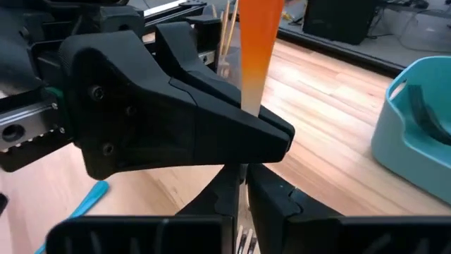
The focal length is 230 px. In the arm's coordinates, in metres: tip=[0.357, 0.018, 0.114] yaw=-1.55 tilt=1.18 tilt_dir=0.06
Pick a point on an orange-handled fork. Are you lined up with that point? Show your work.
Orange-handled fork: at (256, 49)
Going straight down, the gripper lands at: (245, 167)
Offset right in the image ≈ 0.006 m
Offset up in the image ≈ 0.007 m
Image right, in the arm's axes = (cos(yaw), sin(yaw)) = (cos(-1.55), sin(-1.55)) = (0.021, -1.000)
Image up, in the arm's axes = (-sin(yaw), cos(yaw)) = (1.000, 0.021)
Move = offset right × image right + offset up × image up = 0.006 × (0.021, -1.000) + 0.007 × (1.000, 0.021) = (0.007, -0.006) m
Target = tip + move = (0.357, 0.018) + (0.007, -0.006) = (0.364, 0.012) m
Distance to move = √(0.007² + (-0.006)²) = 0.009 m
Lined up (within 0.02 m)? 0.009 < 0.02, so yes
